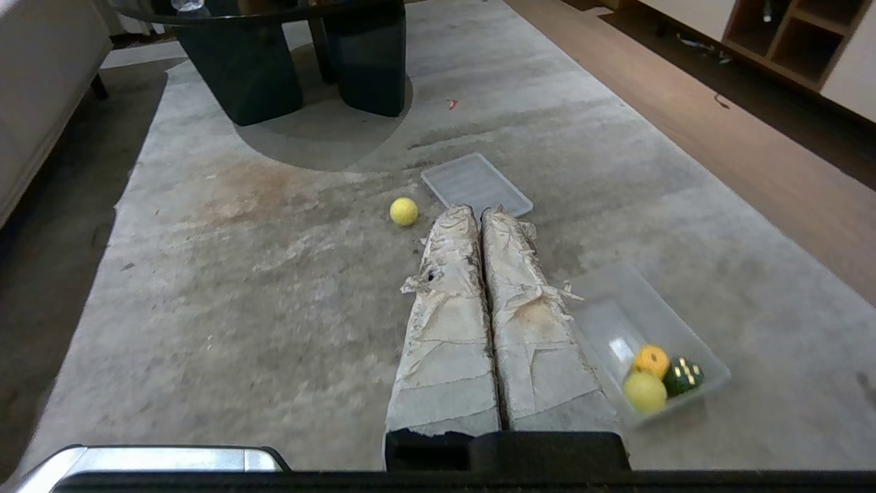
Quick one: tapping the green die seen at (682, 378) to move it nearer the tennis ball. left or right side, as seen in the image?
Right
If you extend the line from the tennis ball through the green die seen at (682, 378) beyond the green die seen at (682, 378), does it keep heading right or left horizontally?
Right
